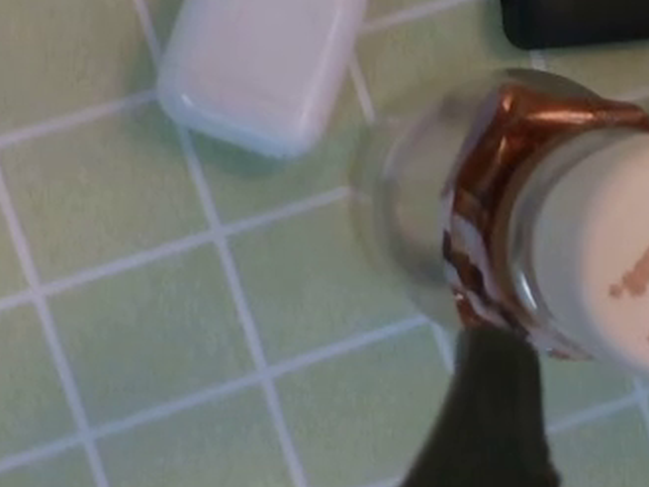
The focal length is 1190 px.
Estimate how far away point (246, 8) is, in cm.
29.1
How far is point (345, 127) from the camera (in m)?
0.314
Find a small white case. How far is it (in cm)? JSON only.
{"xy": [254, 68], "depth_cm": 29.1}
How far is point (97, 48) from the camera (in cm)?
30.7
